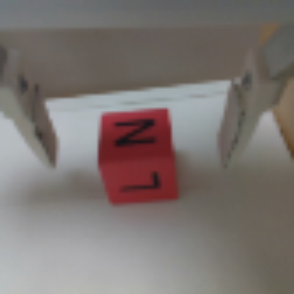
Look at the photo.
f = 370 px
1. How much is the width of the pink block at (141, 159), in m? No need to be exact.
About 0.03 m
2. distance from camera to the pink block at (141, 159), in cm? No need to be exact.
About 15 cm
